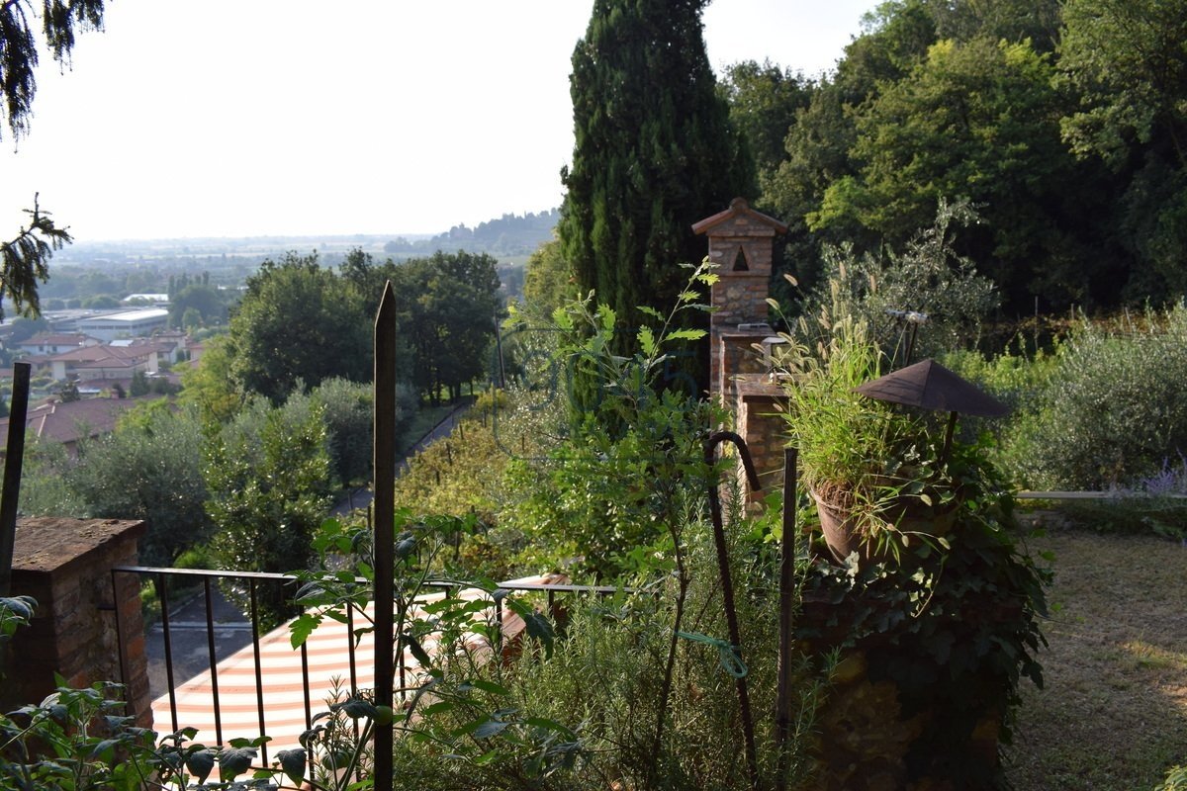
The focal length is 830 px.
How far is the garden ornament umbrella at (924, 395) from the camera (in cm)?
197.9
